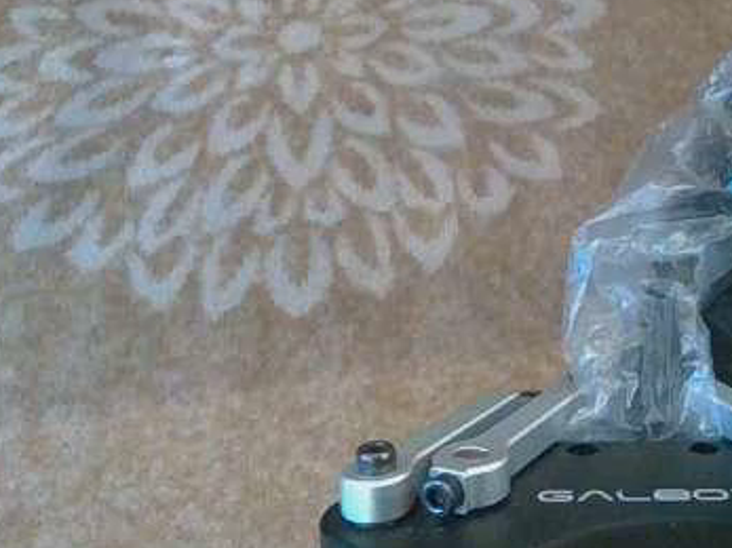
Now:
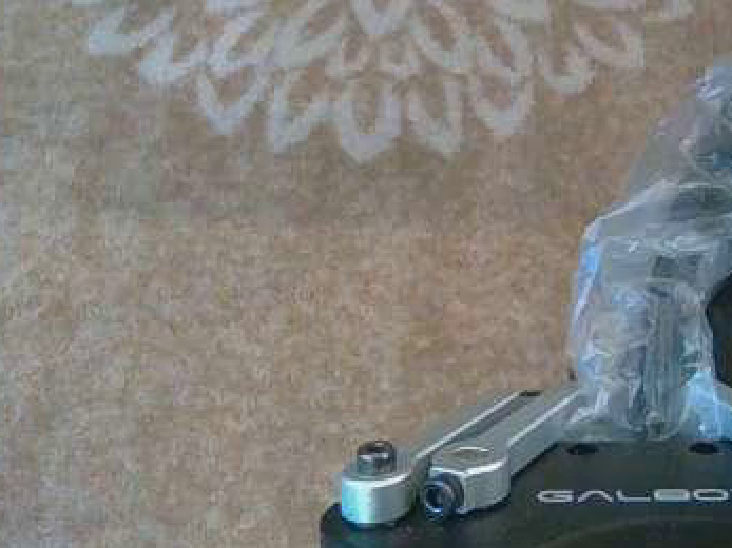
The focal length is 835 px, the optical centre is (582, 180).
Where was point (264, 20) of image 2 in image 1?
[187, 187]
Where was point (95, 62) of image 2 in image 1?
[24, 257]
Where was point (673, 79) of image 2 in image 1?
[591, 182]
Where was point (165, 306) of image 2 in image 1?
[120, 497]
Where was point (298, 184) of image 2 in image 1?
[239, 349]
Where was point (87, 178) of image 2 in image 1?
[28, 378]
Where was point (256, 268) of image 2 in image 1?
[206, 442]
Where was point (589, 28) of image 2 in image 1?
[504, 145]
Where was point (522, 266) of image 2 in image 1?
[467, 396]
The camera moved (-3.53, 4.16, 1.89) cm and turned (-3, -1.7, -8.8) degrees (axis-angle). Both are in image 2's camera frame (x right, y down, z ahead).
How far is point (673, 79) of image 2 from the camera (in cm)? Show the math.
Same point in image 1: (591, 182)
Lens distortion: small
With the camera's turn undone = (591, 182) rotated by (3, 1.7, 8.8) degrees = (619, 142)
Shift in y = 142 - 79 = 63 px
Pixels from centre = 142 - 180 = -38 px
Depth = (focal length · move down - pixels from centre · move ahead) / shift = (835 · 4.16 - (-38) · 1.89) / 63 = (3473.6 - (-71.82)) / 63 = 3545.42 / 63 = 56.3 cm
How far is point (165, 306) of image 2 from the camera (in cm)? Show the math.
Same point in image 1: (120, 497)
Lens distortion: small
With the camera's turn undone = (120, 497) rotated by (3, 1.7, 8.8) degrees = (121, 374)
Shift in y = 374 - 306 = 68 px
Pixels from centre = 374 - 180 = 194 px
Depth = (focal length · move down - pixels from centre · move ahead) / shift = (835 · 4.16 - 194 · 1.89) / 68 = (3473.6 - 366.66) / 68 = 3106.94 / 68 = 45.7 cm
